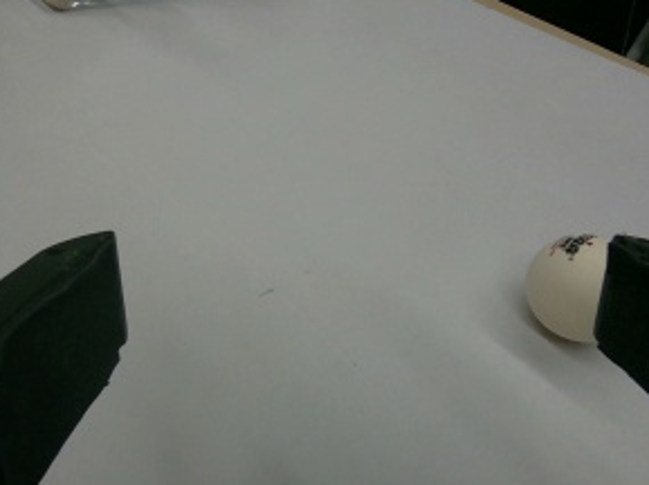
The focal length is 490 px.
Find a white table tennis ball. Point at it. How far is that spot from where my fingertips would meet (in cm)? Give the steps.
Where the fingertips would meet: at (356, 247), depth ≈ 11.2 cm
White table tennis ball: at (569, 266), depth ≈ 17.1 cm
Ahead = object depth - fingertip depth = 17.1 - 11.2 = 5.9 cm
Right of the fingertips ≈ 7.9 cm
Down from the fingertips ≈ 1.0 cm
Straight-line distance = √(ahead² + right² + down²) = √(5.9² + 7.9² + 1.0²) = 9.9 cm
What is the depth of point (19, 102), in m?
0.244
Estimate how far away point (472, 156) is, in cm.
27.2
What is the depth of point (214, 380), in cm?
15.7
